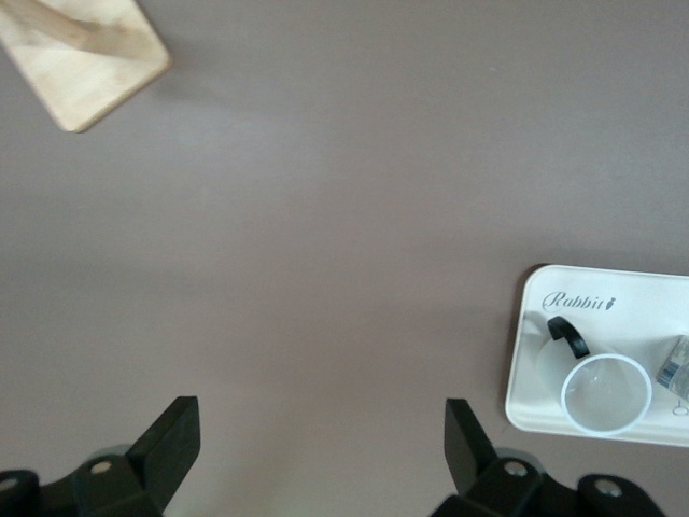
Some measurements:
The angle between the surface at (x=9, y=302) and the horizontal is 0 deg.
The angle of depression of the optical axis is 80 deg.
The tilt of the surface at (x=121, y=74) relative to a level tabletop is 3 deg.
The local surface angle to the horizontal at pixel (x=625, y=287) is 1 deg.
